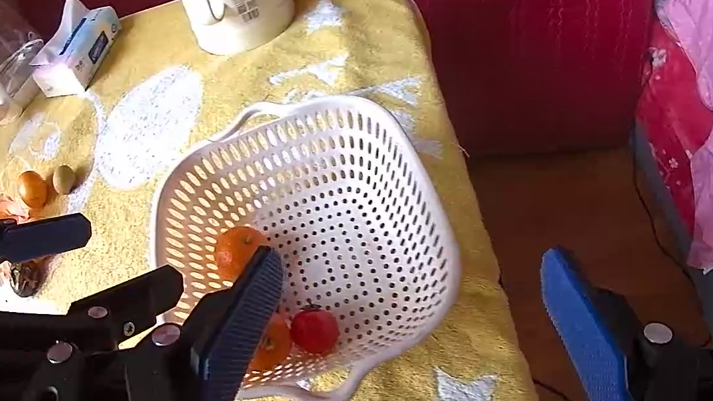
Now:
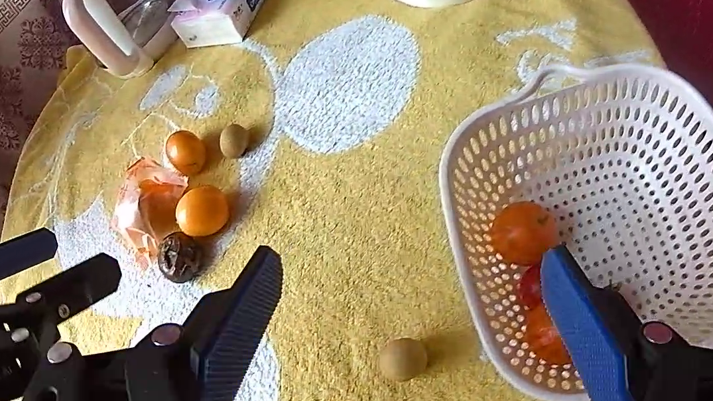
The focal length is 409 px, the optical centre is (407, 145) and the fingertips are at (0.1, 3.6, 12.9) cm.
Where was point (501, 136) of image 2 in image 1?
[218, 169]
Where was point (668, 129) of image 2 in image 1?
[381, 155]
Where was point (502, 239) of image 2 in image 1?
[217, 258]
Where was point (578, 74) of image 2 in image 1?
[277, 110]
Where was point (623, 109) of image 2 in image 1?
[336, 139]
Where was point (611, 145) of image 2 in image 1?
[336, 173]
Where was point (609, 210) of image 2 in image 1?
[334, 234]
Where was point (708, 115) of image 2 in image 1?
[400, 138]
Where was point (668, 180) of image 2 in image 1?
[388, 204]
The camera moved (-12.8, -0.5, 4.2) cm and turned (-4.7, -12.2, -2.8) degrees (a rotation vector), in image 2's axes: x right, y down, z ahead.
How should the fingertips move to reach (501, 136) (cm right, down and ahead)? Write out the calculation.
In image 1: (218, 169)
Lens distortion: too large to triangulate
Depth by eye ≈ 23.9 cm
Right of the camera = (x − centre x) × depth ÷ focal length = (501 − 407) × 23.9 ÷ 409 = 5.5 cm
Down from the camera = (y − centre y) × depth ÷ focal length = (136 − 145) × 23.9 ÷ 409 = -0.5 cm
From the fingertips = (right, down, depth) − fingertips = (5.5, -0.5, 23.9) − (0.1, 3.6, 12.9) = (5.4, -4.1, 11.0) cm
Between the fingers? no
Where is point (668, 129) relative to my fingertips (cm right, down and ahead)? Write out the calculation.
In image 1: (381, 155)
Lens distortion: too large to triangulate
Depth by eye ≈ 22.4 cm
Right of the camera ≈ 16.8 cm
Down from the camera ≈ -1.0 cm
From the fingertips = (right, down, depth) − fingertips = (16.8, -1.0, 22.4) − (0.1, 3.6, 12.9) = (16.7, -4.6, 9.5) cm
Between the fingers? no
